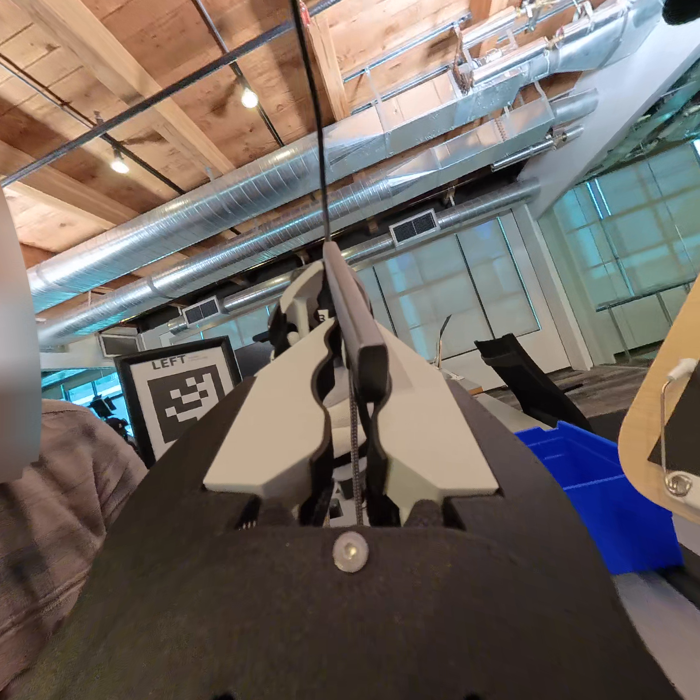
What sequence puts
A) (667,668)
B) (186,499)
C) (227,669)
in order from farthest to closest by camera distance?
(667,668)
(186,499)
(227,669)

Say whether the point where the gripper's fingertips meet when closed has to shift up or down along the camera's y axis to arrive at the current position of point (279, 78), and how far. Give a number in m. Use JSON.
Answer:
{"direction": "up", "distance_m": 2.187}

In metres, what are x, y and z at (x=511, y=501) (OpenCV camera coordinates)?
(0.034, 0.032, 0.061)

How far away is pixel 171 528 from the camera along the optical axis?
5.6 cm

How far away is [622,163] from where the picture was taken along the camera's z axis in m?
4.280

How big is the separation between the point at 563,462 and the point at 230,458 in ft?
1.898

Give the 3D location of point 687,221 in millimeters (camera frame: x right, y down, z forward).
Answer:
(4903, -1865, 4262)

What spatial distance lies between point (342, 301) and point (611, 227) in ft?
20.289

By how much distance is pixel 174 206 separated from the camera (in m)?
2.708

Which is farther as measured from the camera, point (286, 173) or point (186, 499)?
point (286, 173)

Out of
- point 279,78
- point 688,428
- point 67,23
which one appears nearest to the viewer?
point 688,428

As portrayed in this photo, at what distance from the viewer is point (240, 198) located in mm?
2683

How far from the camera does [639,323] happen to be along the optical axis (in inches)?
162.41

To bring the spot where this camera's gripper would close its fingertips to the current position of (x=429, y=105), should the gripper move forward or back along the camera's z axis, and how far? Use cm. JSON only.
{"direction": "forward", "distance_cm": 225.5}

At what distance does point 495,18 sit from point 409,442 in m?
3.319

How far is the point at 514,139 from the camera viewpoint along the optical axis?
9.797 feet

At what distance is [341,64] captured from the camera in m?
2.432

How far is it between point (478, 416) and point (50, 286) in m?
4.409

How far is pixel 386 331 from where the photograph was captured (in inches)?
4.54

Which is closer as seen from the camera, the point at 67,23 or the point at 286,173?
the point at 67,23

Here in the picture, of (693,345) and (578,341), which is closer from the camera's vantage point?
(693,345)

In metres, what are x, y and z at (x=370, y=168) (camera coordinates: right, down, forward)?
(0.230, -2.060, 3.335)

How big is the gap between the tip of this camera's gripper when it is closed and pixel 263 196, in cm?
306.0

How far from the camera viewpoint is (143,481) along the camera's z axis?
0.211ft

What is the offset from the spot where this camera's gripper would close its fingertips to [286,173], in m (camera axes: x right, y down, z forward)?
(-0.556, -1.533, 2.427)

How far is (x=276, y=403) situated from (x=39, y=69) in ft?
10.467

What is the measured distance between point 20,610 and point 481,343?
4.755ft
